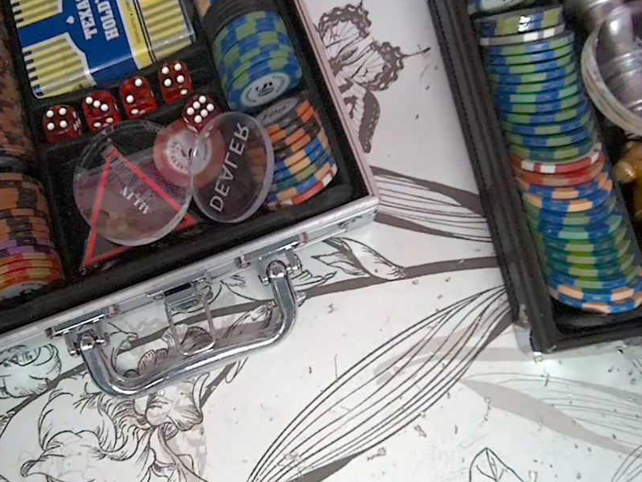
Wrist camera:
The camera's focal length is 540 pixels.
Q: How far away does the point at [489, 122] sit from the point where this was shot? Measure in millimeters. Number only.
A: 263
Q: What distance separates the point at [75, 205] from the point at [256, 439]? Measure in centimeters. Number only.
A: 14.5
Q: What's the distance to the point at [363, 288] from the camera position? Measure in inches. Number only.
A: 10.8
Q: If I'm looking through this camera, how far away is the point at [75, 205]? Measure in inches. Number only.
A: 10.5
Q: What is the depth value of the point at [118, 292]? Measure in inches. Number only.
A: 9.2
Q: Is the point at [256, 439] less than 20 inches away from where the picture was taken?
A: Yes.
